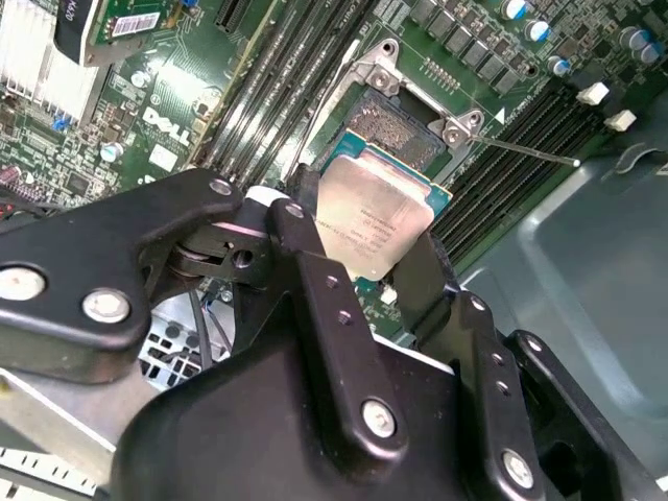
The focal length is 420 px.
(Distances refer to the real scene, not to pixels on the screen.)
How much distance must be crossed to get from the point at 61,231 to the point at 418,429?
2.74 inches

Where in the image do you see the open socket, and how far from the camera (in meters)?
(406, 124), 0.210 meters

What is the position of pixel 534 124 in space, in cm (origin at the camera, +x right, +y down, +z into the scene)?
(10.2, -6.2, 20.7)

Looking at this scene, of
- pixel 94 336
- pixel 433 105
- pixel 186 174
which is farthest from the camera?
pixel 433 105

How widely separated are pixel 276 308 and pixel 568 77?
18.7 centimetres

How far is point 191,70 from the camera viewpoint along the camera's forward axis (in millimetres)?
204

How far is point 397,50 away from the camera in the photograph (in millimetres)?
192

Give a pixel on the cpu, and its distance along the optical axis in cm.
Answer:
(375, 209), 14.5 cm

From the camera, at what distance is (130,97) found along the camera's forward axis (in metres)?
0.21

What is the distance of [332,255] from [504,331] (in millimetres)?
108

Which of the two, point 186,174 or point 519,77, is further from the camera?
point 519,77

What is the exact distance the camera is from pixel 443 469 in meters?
0.07

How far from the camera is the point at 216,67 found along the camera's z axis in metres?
0.20

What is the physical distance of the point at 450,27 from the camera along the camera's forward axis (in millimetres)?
185

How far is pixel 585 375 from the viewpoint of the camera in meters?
0.16

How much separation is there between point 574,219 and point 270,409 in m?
0.20

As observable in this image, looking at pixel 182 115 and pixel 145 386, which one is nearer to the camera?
pixel 145 386

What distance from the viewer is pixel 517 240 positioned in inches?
9.27

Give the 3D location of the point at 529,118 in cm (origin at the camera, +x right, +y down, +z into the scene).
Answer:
(9.8, -6.4, 20.4)
